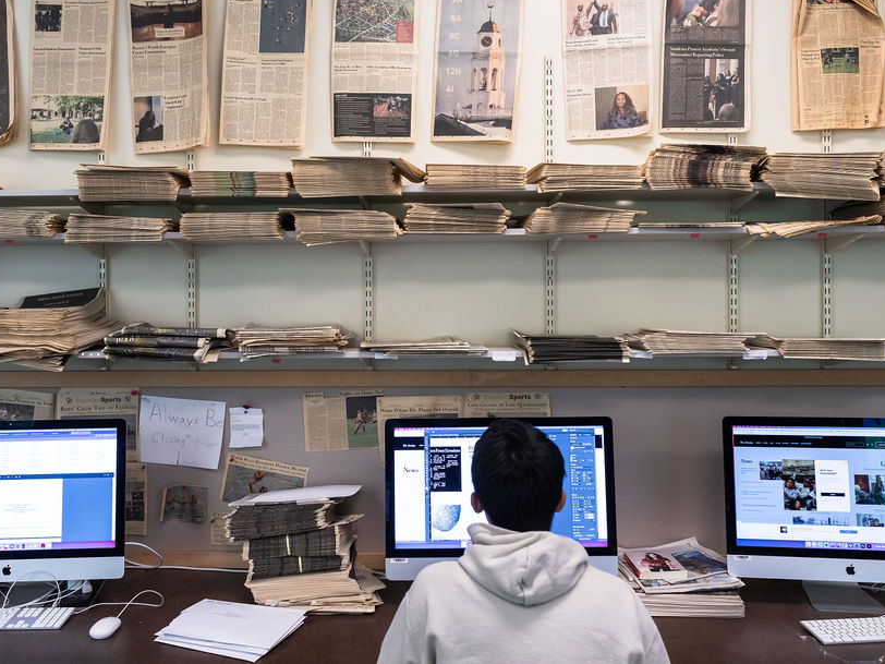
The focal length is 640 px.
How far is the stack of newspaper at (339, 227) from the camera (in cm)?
174.4
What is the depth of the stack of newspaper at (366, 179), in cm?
172.4
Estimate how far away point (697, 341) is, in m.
1.743
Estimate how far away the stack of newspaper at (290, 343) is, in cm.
175.7
